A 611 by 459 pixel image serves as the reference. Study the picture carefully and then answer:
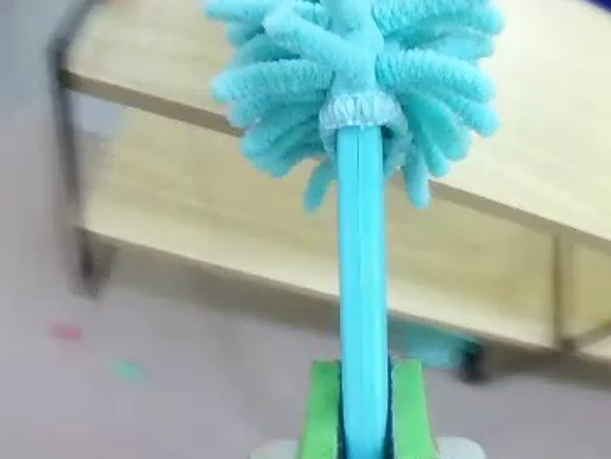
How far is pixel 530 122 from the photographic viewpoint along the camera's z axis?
1.075 feet

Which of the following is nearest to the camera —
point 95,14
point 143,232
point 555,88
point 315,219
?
point 95,14

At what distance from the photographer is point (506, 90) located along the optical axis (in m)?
0.333

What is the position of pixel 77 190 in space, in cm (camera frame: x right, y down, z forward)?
(-14.2, -2.4, 36.5)

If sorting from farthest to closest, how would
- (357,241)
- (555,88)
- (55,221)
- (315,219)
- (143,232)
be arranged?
(55,221)
(315,219)
(143,232)
(555,88)
(357,241)

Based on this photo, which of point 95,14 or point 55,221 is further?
point 55,221

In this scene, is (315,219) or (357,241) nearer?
(357,241)

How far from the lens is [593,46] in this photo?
1.230 feet

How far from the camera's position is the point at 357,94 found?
124 millimetres

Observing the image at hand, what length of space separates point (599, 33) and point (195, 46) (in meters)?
0.280

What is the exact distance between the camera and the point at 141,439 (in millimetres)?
526

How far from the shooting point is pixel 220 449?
0.540 meters

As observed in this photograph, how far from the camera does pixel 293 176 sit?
485 millimetres

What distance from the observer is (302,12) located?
123 millimetres

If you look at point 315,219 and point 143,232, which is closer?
point 143,232

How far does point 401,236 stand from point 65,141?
0.277 meters

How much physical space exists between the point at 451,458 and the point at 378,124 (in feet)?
0.229

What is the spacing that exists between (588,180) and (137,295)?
42.1 centimetres

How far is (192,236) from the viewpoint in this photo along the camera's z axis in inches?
17.47

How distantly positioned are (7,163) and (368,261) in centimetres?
57.8

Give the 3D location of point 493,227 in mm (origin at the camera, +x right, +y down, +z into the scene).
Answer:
(163, -2, 518)

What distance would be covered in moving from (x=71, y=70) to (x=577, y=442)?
2.110 ft

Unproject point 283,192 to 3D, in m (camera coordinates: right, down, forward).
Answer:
(-0.017, -0.029, 0.477)
